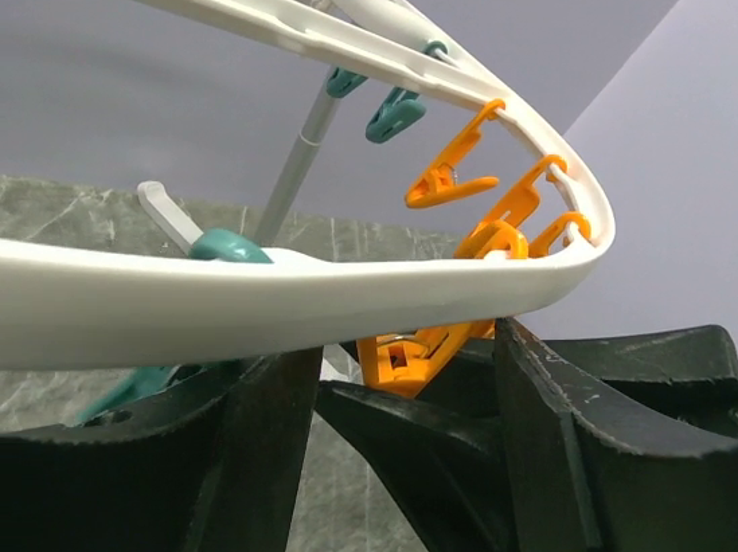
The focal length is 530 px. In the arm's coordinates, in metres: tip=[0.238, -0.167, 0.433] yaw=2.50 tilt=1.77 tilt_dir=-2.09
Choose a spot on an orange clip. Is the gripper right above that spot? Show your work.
Orange clip: pixel (398, 363)
Going straight down, the gripper lands at: (387, 348)
Gap right in the picture ≈ 0.006 m
Gap up in the picture ≈ -0.001 m
Picture right, in the arm's axes = (cos(yaw), sin(yaw)) = (cos(2.50), sin(2.50)) = (-0.801, 0.598)
Picture up, in the arm's axes = (-sin(yaw), cos(yaw)) = (-0.598, -0.801)
Move = gap right · picture right + gap up · picture up = 0.006 · (-0.801, 0.598) + (-0.001) · (-0.598, -0.801) = (-0.004, 0.004) m
Goal = tip + move = (0.238, -0.167) + (-0.004, 0.004) = (0.234, -0.163) m
Length of the move = √((-0.004)² + 0.004²) = 0.006 m
Lined up (within 0.02 m)? 0.006 < 0.02, so yes
